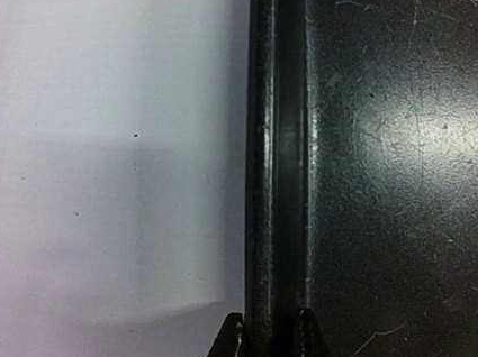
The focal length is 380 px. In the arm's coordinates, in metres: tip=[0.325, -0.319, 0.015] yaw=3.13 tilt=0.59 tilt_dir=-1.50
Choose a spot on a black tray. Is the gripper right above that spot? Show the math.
Black tray: pixel (406, 216)
Where the gripper would land: (269, 319)
Gap right in the picture ≈ 0.039 m
Gap up in the picture ≈ 0.029 m
Picture right, in the arm's axes = (cos(yaw), sin(yaw)) = (cos(3.13), sin(3.13)) = (-1.000, 0.012)
Picture up, in the arm's axes = (-sin(yaw), cos(yaw)) = (-0.012, -1.000)
Move = gap right * picture right + gap up * picture up = 0.039 * (-1.000, 0.012) + 0.029 * (-0.012, -1.000) = (-0.039, -0.029) m
New position = tip + move = (0.325, -0.319) + (-0.039, -0.029) = (0.286, -0.348) m
Distance to move = sqrt((-0.039)^2 + (-0.029)^2) = 0.049 m
Lined up (within 0.02 m)? 0.049 >= 0.02, so no
